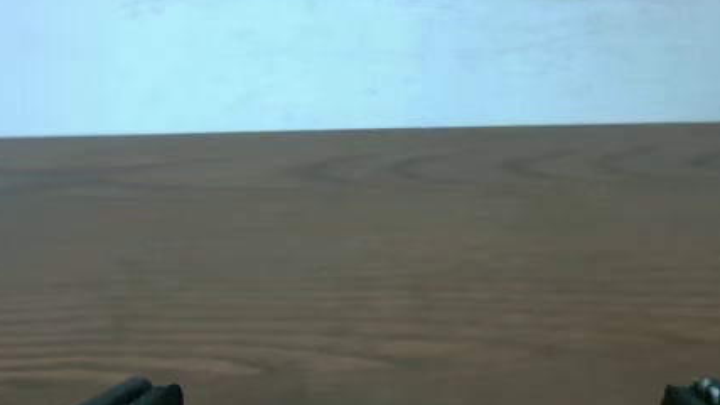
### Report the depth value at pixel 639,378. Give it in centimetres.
29.5 centimetres

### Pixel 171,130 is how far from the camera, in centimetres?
62.4 centimetres

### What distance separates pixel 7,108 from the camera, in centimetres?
61.3 centimetres

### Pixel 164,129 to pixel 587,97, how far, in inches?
18.5 inches

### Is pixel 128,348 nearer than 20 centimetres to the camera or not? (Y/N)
N

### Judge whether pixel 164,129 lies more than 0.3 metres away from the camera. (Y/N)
Y

